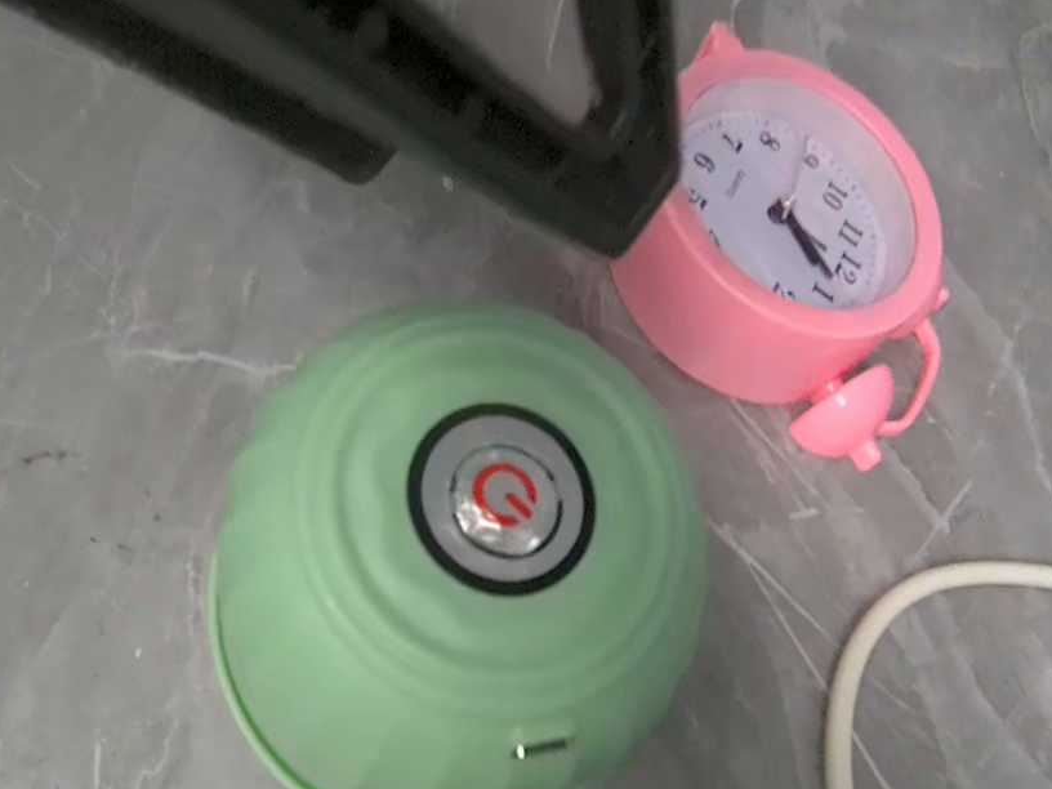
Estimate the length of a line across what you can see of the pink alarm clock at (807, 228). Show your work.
True size ≈ 10.7 cm
Edges: (731, 396), (867, 99)
Size in the image = √((867 - 731)² + (396 - 99)²) = 327 px
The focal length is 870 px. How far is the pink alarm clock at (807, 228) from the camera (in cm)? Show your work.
Depth = focal length · true size / size in the image = 870 · 10.7 / 327 = 28.5 cm
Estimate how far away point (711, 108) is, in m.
0.282
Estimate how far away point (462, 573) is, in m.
0.124
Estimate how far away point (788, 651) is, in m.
0.263
